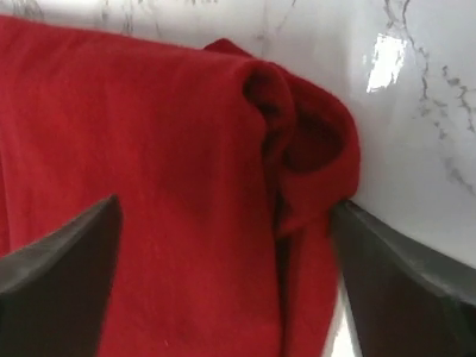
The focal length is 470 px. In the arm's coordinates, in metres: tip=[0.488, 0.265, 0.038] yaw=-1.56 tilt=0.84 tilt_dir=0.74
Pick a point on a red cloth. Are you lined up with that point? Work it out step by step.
Red cloth: at (226, 155)
Where the gripper would land, going straight down: (225, 208)
Error right in the image ≈ 0.005 m
Error up in the image ≈ 0.020 m
Image right, in the arm's axes = (cos(yaw), sin(yaw)) = (cos(-1.56), sin(-1.56)) = (0.011, -1.000)
Image up, in the arm's axes = (-sin(yaw), cos(yaw)) = (1.000, 0.011)
Move = error right * image right + error up * image up = 0.005 * (0.011, -1.000) + 0.020 * (1.000, 0.011) = (0.020, -0.005) m
New position = tip + move = (0.488, 0.265) + (0.020, -0.005) = (0.508, 0.260) m
Distance to move = sqrt(0.020^2 + (-0.005)^2) = 0.021 m
Lined up (within 0.02 m)? 0.021 >= 0.02, so no
